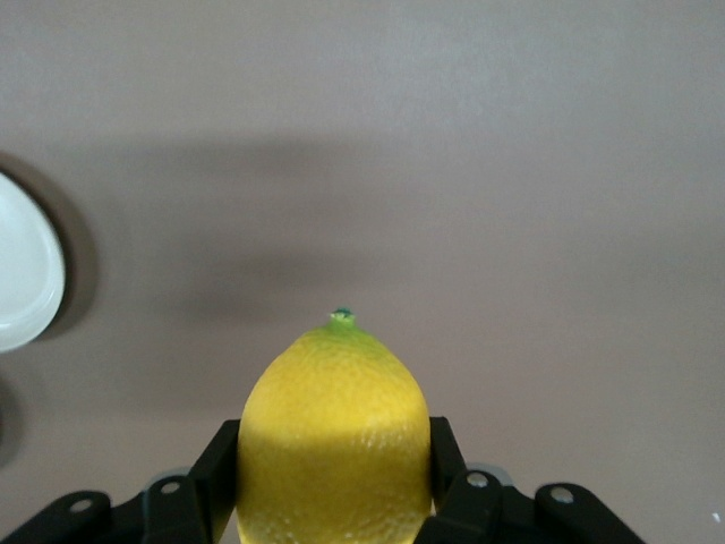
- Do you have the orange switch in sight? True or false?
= false
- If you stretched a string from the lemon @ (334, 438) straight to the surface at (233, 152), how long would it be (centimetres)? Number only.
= 33.5
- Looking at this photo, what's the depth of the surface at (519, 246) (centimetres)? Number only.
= 42.4
